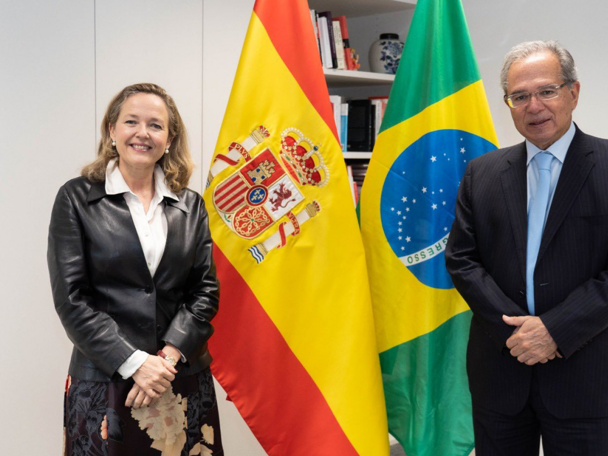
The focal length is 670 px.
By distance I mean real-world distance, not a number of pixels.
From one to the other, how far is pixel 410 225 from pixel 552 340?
29.2 inches

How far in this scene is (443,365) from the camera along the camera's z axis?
225 centimetres

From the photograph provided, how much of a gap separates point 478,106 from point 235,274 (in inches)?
37.7

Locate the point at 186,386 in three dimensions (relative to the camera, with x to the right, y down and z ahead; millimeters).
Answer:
(-312, 423, 1822)

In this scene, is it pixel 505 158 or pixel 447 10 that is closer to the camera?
pixel 505 158

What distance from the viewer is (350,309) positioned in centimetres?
214

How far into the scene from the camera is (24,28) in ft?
7.98

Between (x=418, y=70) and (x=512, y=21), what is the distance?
3.27 ft

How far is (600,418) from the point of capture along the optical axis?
1620mm

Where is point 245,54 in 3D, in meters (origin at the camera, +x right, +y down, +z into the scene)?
(-0.18, -0.55, 2.13)

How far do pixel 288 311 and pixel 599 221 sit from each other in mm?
981

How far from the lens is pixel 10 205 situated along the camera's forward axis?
8.04 ft

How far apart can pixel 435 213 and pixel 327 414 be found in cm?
74

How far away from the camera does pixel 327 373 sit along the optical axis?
84.6 inches

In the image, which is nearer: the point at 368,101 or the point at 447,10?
the point at 447,10

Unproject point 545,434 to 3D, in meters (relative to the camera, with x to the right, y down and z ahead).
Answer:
(0.62, 0.53, 1.71)

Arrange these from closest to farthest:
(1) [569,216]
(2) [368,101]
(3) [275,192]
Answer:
(1) [569,216] → (3) [275,192] → (2) [368,101]

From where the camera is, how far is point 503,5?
2.98 m

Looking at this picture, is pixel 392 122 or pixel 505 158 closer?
pixel 505 158

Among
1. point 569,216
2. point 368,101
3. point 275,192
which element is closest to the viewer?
point 569,216

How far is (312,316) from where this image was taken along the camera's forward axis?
215 cm

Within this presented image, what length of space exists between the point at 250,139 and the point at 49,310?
106cm

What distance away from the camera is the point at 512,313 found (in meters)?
1.66
